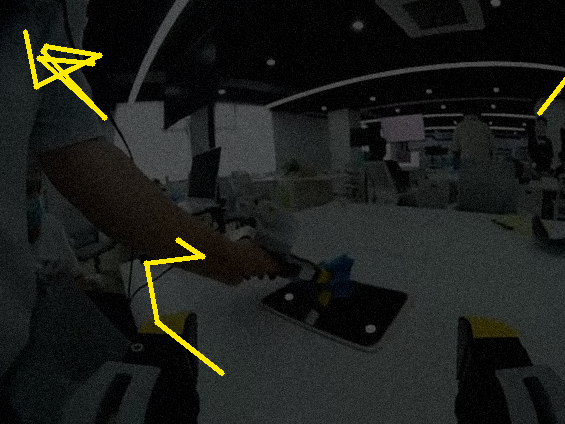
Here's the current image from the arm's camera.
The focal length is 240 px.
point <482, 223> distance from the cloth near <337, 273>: 67.3 cm
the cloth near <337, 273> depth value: 44.8 cm
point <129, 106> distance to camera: 337.5 cm
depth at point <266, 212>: 36.4 cm
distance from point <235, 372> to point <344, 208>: 105.2 cm
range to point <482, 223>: 66.1 cm
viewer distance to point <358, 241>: 68.2 cm
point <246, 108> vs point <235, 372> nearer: point <235, 372>
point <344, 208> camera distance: 120.1 cm
